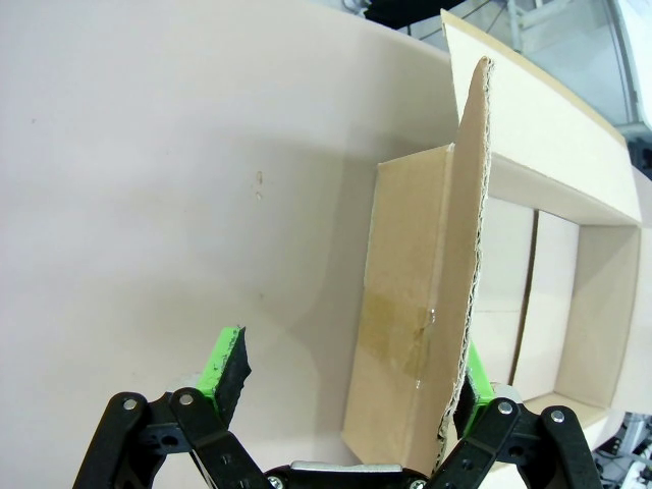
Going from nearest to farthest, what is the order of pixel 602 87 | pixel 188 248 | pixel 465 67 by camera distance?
1. pixel 465 67
2. pixel 188 248
3. pixel 602 87

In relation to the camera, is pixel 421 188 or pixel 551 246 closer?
pixel 421 188

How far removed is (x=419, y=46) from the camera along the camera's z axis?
0.33 m

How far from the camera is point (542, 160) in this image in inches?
10.05

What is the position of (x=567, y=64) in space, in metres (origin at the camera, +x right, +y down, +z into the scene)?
(1.143, -0.880, 1.334)

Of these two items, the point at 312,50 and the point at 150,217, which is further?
the point at 312,50

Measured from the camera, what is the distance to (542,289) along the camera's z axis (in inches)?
15.97

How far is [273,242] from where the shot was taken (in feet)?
0.94

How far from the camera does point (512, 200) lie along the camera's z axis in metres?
0.37

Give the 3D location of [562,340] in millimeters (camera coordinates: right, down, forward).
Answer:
(331, 128, 436)

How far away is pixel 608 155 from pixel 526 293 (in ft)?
0.63

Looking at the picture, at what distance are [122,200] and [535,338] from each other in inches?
18.47

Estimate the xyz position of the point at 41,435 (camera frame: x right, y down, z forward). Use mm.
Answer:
(-242, 157, 215)

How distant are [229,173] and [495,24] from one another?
1907mm

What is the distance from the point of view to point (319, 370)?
0.31 meters

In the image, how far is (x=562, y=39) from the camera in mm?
1329

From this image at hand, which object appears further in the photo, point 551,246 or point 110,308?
point 551,246

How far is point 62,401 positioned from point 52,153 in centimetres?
19.5

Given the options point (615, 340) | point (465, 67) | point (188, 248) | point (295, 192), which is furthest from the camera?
point (615, 340)

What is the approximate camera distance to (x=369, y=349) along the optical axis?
0.30 meters

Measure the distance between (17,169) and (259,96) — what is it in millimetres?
204

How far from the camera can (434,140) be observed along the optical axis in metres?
0.34

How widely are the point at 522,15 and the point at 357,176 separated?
6.666ft
